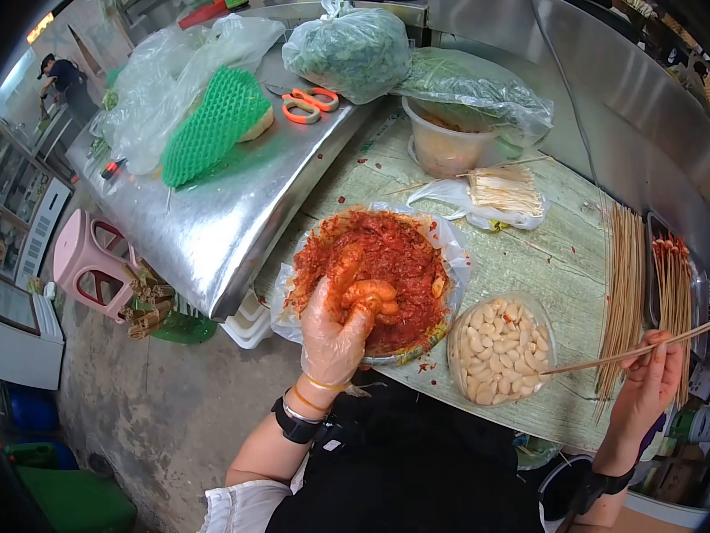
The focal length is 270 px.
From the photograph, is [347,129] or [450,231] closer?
[450,231]

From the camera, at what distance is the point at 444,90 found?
313mm

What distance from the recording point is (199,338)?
0.951 metres

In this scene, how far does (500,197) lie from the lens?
39.4cm

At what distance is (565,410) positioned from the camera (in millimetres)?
304

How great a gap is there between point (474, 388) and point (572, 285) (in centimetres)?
27.6

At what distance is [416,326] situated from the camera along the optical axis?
35.5 cm

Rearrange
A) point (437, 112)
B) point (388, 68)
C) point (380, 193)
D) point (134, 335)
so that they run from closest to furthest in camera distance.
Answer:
point (388, 68) → point (437, 112) → point (380, 193) → point (134, 335)

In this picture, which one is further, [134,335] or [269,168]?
[134,335]

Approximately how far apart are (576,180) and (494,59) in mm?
321

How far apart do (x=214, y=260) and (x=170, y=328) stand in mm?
647

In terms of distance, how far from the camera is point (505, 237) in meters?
0.411

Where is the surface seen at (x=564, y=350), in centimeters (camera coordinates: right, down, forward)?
(34.2, 14.0, 33.6)

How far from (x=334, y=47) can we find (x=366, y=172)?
0.776ft

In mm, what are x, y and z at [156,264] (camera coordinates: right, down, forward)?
(-296, -3, 329)

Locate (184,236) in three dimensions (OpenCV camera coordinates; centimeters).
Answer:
(-24.4, -4.3, 33.4)

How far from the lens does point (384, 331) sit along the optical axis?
1.207 ft

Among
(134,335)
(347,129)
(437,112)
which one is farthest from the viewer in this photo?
(134,335)

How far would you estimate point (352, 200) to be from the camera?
0.463 m

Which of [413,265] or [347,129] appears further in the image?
[347,129]

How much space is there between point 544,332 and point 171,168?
596mm

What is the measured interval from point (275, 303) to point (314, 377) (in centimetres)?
12.2

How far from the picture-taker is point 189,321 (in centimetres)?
81.2
